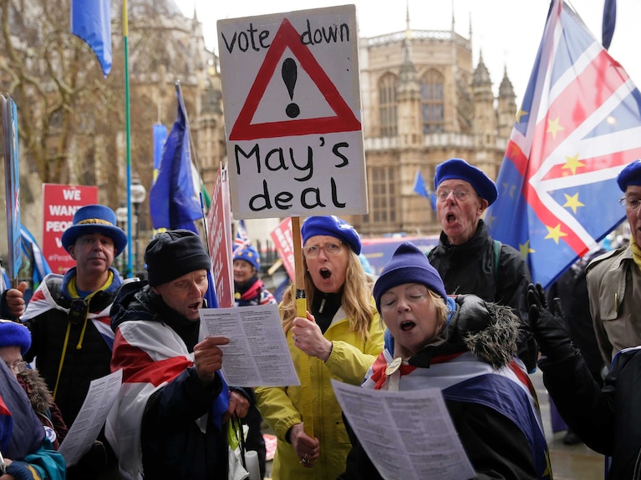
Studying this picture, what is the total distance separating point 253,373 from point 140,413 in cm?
50

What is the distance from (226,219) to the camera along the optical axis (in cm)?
273

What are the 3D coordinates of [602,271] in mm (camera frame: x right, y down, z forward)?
(1494, 169, 3579)

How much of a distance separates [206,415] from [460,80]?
5971 centimetres

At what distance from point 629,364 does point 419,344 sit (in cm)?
82

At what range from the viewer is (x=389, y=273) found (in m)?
2.37

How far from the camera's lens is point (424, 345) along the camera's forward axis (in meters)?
2.36

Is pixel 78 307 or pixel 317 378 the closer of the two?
pixel 317 378

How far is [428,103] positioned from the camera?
55629mm

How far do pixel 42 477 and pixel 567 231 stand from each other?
3471 millimetres

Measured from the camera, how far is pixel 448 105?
54820 millimetres

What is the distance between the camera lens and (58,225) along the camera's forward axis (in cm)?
767

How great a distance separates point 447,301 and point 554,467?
153 inches

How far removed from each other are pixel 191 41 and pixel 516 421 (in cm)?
4833

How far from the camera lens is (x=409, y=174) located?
164 feet

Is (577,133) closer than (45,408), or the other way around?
(45,408)

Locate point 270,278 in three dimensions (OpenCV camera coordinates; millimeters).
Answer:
(-1329, 1019, 17661)

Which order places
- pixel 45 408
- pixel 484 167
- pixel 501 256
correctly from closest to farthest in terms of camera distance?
pixel 45 408, pixel 501 256, pixel 484 167

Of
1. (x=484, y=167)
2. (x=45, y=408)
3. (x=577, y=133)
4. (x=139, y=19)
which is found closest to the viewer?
(x=45, y=408)

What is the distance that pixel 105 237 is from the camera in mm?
4041

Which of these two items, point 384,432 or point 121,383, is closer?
point 384,432

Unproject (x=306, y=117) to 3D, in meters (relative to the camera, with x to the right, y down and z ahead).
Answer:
(-0.06, -0.49, 2.68)

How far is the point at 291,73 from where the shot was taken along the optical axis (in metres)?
2.68
